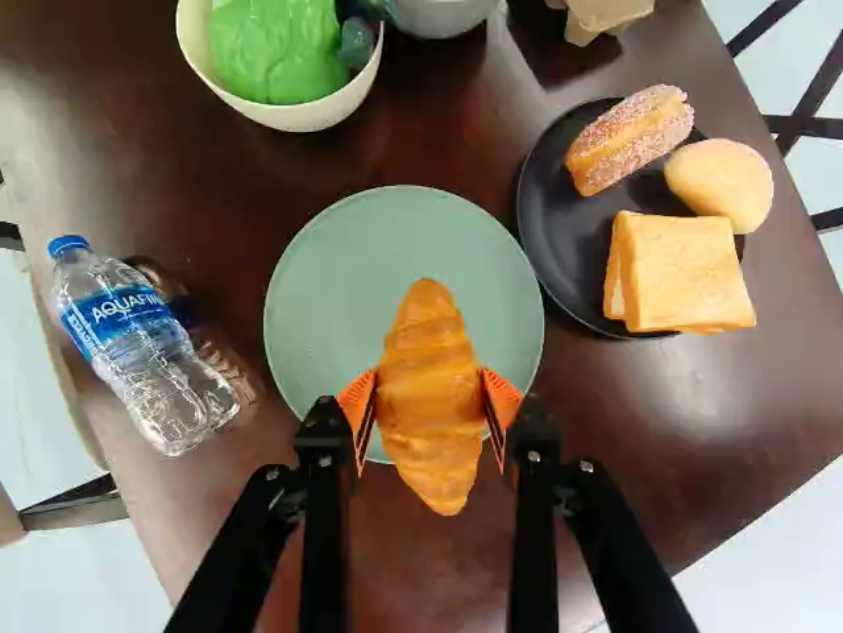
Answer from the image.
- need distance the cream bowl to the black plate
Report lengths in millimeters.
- 236 mm
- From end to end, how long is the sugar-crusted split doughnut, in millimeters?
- 122 mm
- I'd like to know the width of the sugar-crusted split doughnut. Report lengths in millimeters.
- 59 mm
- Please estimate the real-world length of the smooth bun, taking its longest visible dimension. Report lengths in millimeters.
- 104 mm
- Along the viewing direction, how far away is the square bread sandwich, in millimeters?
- 287 mm
